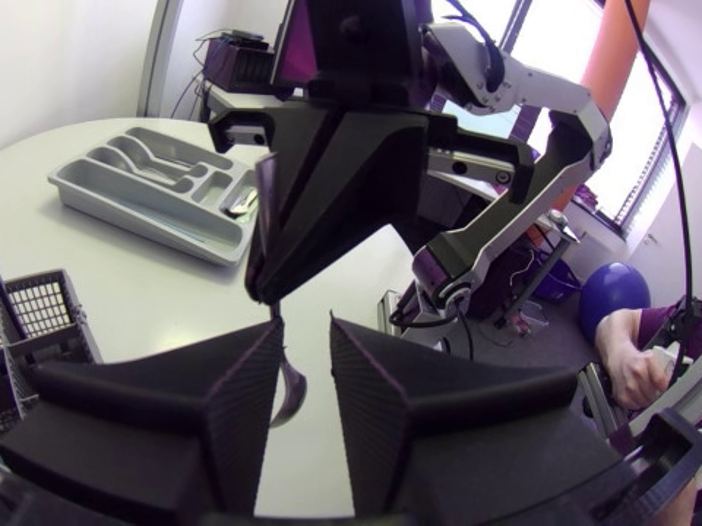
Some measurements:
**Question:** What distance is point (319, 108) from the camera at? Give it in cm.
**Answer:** Point (319, 108) has a depth from the camera of 13.3 cm.

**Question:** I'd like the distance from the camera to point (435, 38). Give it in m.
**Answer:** Seen from the camera, point (435, 38) lies at a depth of 0.174 m.

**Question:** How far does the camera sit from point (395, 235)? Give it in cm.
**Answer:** Point (395, 235) has a depth from the camera of 73.1 cm.

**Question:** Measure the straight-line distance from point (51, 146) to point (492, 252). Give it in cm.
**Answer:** Measured point to point, point (51, 146) and point (492, 252) are 86.4 cm apart.

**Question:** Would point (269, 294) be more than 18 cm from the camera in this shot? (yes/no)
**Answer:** no

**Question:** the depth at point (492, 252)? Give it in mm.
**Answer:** The camera sees point (492, 252) at a depth of 368 mm.

